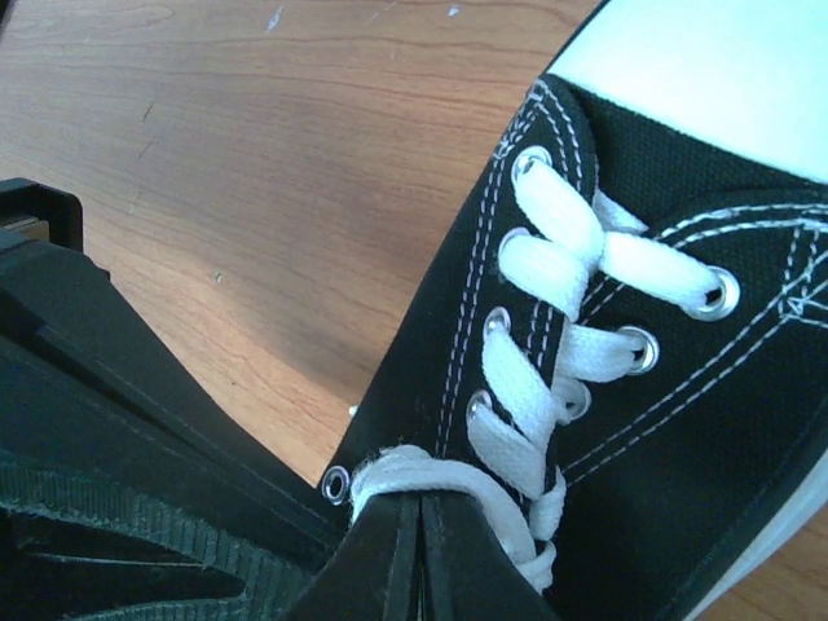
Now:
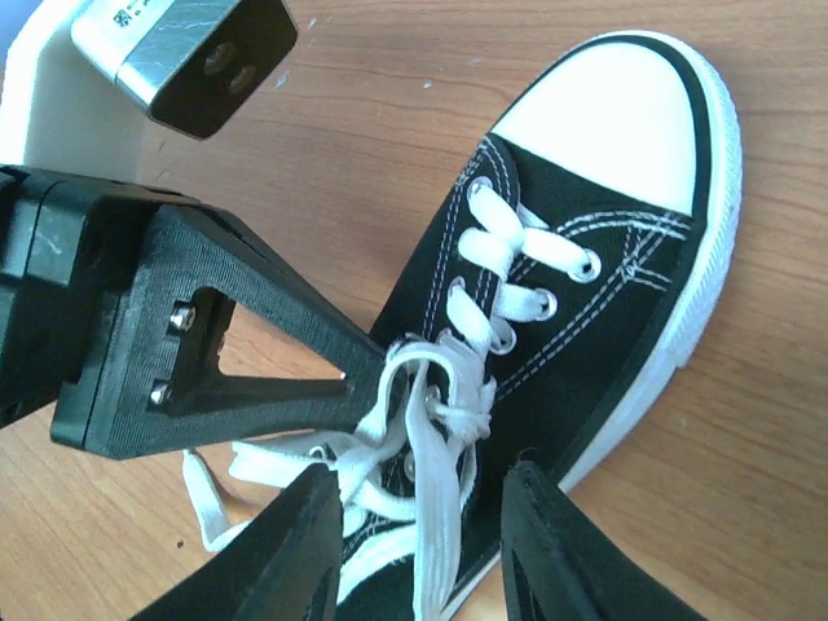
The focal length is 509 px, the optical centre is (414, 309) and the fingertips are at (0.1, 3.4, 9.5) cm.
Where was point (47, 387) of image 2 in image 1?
out of view
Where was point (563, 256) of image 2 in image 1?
[672, 279]
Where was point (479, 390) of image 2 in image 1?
[537, 504]
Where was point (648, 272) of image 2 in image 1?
[826, 307]
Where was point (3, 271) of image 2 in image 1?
out of view
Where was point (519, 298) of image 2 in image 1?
[598, 347]
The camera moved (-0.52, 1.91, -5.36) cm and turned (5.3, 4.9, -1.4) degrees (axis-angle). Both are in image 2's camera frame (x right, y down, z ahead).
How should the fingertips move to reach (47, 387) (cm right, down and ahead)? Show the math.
In image 1: out of view, so can't triangulate
Depth by eye ≈ 11.6 cm
Right of the camera = (x - centre x) * depth / focal length = (47 - 414) * 11.6 / 509 = -8.4 cm
Down from the camera = (y - centre y) * depth / focal length = (387 - 309) * 11.6 / 509 = 1.8 cm
Offset = (right, down, depth) - fingertips = (-8.4, 1.8, 11.6) - (0.1, 3.4, 9.5) = (-8.5, -1.6, 2.1) cm
Between the fingers? no
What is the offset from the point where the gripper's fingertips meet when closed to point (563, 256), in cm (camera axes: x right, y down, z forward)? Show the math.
In image 1: (672, 279)
Lens distortion: small
Corrected for the turn = (672, 279) rotated by (-5.3, -4.9, 1.4) degrees = (619, 332)
Parallax in y = 332 - 256 = 76 px
Pixels from centre = 332 - 309 = 23 px
Depth = (focal length * move down - pixels from centre * move ahead) / parallax = (509 * 1.91 - 23 * (-5.36)) / 76 = (972.19 - (-123.28)) / 76 = 1095.47 / 76 = 14.4 cm
Right of the camera = (x - centre x) * depth / focal length = (563 - 414) * 14.4 / 509 = 4.2 cm
Down from the camera = (y - centre y) * depth / focal length = (256 - 309) * 14.4 / 509 = -1.5 cm
Offset = (right, down, depth) - fingertips = (4.2, -1.5, 14.4) - (0.1, 3.4, 9.5) = (4.1, -4.9, 4.9) cm
Between the fingers? no
